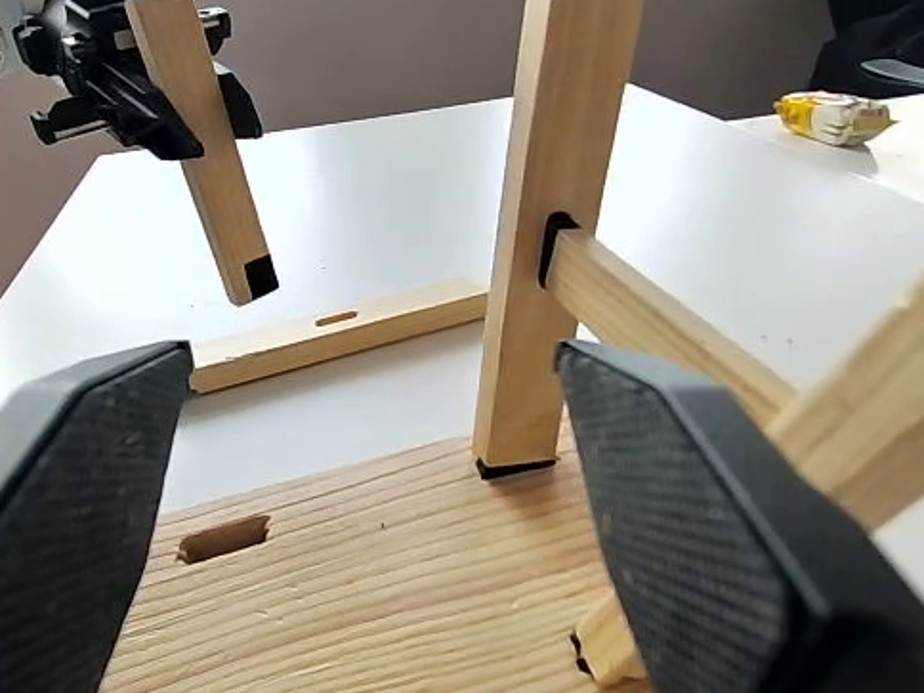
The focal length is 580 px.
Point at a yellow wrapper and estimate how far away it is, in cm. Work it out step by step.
Location: (831, 119)
Edge pixels: (829, 144), (838, 93)
Span in the image = √((838 - 829)² + (144 - 93)²) = 52 px
Real span ≈ 5.2 cm
Depth = focal length · real span / span in the image = 580 · 5.2 / 52 = 58.0 cm
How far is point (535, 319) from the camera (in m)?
0.231
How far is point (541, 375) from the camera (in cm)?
24.4
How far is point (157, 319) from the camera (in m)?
0.452
